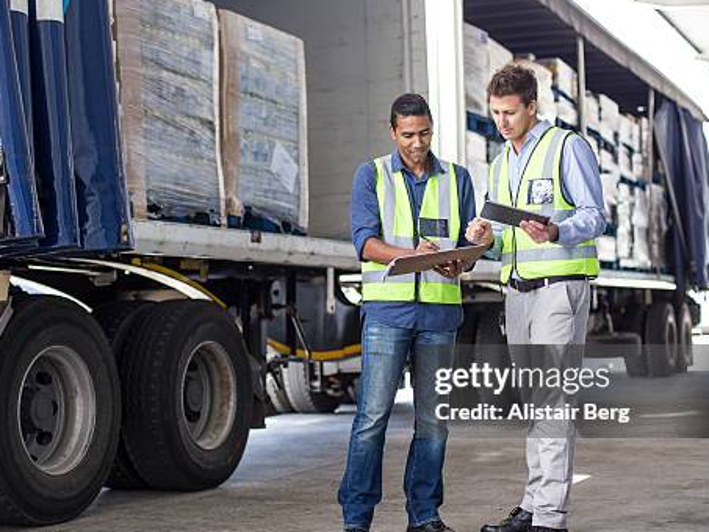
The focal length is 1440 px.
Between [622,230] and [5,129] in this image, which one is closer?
[5,129]

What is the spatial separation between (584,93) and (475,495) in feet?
23.6

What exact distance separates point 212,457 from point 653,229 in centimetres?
1057

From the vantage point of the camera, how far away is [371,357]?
5400 millimetres

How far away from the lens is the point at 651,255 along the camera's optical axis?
16.9m

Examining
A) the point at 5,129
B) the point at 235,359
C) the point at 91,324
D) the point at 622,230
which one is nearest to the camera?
the point at 5,129

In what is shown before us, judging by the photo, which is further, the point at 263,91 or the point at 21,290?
the point at 263,91

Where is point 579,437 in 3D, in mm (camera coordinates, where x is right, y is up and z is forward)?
(1610, -1225, 10318)

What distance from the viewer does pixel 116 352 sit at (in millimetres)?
7183

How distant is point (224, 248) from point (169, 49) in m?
1.01

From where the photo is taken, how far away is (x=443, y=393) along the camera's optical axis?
550 centimetres

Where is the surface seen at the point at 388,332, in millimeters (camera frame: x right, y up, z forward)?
(128, -248, 5375)

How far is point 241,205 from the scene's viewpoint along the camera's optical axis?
24.6 ft

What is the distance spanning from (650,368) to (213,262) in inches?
436

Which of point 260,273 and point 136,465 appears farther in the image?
point 260,273

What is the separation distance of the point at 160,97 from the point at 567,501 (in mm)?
2944

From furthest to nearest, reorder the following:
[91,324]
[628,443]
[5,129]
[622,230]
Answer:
[622,230], [628,443], [91,324], [5,129]

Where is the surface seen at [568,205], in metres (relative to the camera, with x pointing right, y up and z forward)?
(0.78, 0.22, 5.26)

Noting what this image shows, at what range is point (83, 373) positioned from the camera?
6.44 metres

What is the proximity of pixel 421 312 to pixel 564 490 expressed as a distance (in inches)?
33.0

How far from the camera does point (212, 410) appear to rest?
7.79 m

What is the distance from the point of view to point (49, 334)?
243 inches

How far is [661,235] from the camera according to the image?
57.9ft
